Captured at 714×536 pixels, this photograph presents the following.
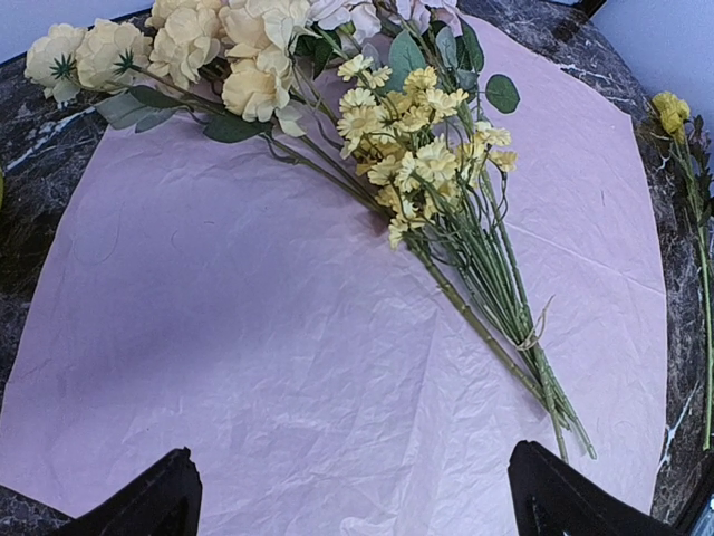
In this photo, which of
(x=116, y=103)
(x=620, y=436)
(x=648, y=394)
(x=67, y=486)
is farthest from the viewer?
(x=648, y=394)

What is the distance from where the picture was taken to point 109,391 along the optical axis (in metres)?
0.179

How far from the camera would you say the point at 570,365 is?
264 millimetres

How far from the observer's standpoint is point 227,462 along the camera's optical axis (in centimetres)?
18.5

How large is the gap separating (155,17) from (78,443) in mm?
308

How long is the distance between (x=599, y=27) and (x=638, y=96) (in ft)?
0.771

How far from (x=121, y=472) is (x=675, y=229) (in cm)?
62.6

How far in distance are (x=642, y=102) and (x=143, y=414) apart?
756 mm

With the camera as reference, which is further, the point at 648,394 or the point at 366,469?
the point at 648,394

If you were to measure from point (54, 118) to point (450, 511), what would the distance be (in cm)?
38.9

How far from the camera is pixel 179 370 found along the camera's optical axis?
19.4 cm

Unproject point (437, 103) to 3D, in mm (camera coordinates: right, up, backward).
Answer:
(51, 94, -199)

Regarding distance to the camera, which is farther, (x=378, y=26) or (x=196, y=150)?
(x=378, y=26)

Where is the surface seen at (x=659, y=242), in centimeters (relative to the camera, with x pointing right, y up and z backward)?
(37.8, 3.3, -35.5)

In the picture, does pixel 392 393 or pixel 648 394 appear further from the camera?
pixel 648 394

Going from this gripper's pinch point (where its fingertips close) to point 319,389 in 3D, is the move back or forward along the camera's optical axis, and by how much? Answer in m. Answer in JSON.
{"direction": "forward", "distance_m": 0.119}

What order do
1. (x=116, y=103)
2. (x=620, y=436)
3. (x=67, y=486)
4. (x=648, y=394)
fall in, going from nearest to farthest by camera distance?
(x=67, y=486) < (x=116, y=103) < (x=620, y=436) < (x=648, y=394)

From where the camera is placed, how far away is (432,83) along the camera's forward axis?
0.206 m

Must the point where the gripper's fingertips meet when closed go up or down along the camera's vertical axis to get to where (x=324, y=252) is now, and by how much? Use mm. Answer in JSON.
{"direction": "up", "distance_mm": 64}

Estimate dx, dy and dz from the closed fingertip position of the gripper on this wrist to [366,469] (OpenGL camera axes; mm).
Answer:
(9, -62, -110)

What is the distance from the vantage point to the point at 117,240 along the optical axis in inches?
8.00

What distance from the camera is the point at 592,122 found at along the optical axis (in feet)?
1.235

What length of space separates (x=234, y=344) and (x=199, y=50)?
18.7cm

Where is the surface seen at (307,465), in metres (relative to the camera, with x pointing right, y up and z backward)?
(-0.022, -0.109, -0.196)

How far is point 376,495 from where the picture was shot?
19.9cm

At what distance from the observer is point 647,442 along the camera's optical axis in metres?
0.269

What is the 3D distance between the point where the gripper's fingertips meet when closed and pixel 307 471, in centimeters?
12.0
